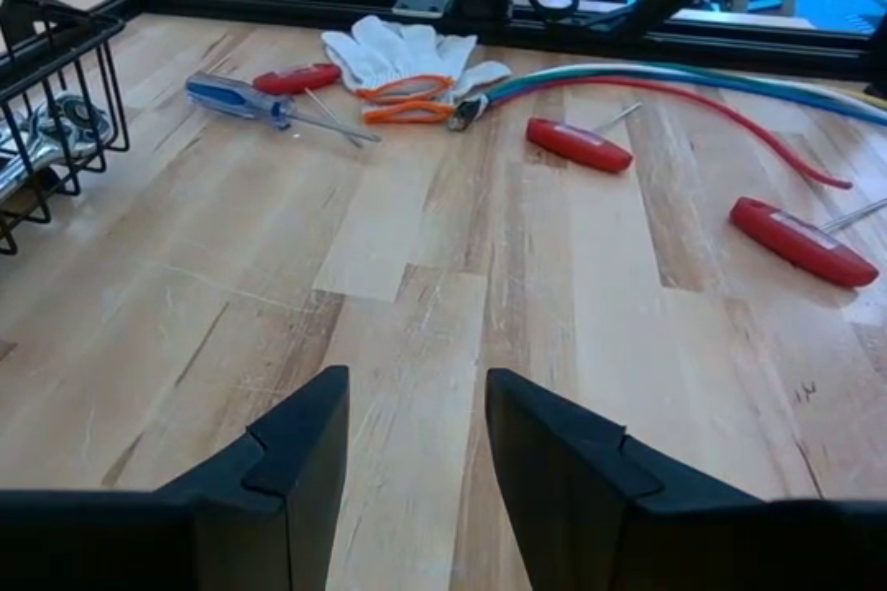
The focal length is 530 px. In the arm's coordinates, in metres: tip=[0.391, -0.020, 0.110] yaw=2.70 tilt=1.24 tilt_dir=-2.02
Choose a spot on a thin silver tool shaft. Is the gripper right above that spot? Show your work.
Thin silver tool shaft: pixel (311, 96)
Where the gripper would land: below the picture
Error right in the picture ≈ -0.058 m
Error up in the picture ≈ 0.387 m
Picture right, in the arm's axes = (cos(yaw), sin(yaw)) = (cos(2.70), sin(2.70)) = (-0.904, 0.427)
Picture up, in the arm's axes = (-sin(yaw), cos(yaw)) = (-0.427, -0.904)
Move = error right * picture right + error up * picture up = -0.058 * (-0.904, 0.427) + 0.387 * (-0.427, -0.904) = (-0.113, -0.375) m
Goal = tip + move = (0.391, -0.020) + (-0.113, -0.375) = (0.278, -0.395) m
Distance to move = sqrt((-0.113)^2 + (-0.375)^2) = 0.392 m
Lined up (within 0.02 m)? 0.392 >= 0.02, so no
